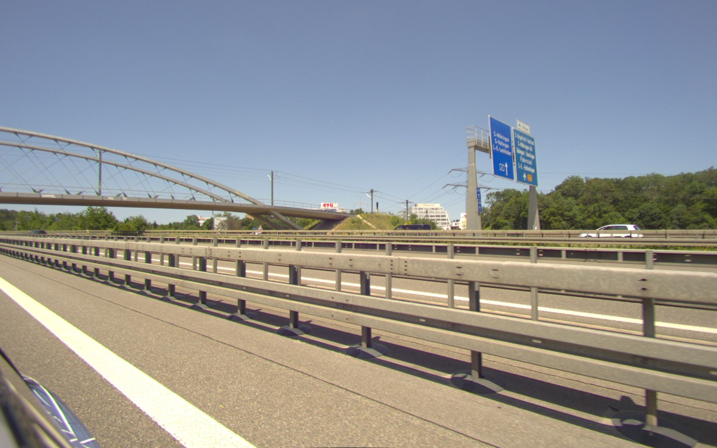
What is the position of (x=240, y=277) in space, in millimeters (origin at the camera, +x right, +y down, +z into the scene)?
(-3522, 1666, 11668)

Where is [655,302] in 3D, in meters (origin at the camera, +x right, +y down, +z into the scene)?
(2.12, 0.55, 2.60)

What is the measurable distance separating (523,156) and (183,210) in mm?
58640

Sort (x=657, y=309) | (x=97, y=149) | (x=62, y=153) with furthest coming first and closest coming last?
(x=62, y=153) > (x=97, y=149) > (x=657, y=309)

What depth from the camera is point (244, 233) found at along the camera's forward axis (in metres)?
40.1

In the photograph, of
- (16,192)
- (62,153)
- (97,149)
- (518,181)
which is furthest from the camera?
(62,153)

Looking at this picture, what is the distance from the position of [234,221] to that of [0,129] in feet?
101

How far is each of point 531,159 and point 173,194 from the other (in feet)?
168

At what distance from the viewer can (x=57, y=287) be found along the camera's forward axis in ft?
31.8

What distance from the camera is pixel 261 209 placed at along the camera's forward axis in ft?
225

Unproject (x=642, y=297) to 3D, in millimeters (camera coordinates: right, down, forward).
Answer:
(2058, 514, 2644)

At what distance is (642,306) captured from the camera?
264 centimetres

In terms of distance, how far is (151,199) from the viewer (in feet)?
189

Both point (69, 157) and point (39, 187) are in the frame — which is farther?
point (69, 157)

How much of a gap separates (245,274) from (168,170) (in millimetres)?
54004

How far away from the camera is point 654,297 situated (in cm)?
256

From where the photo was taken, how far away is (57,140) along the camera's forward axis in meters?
50.3

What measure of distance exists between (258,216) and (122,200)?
90.8ft

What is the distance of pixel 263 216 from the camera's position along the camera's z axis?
7883cm

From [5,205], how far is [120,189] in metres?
15.7

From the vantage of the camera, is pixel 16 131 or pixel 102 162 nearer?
pixel 16 131

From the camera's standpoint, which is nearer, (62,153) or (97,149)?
(97,149)

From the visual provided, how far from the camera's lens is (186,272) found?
13465mm
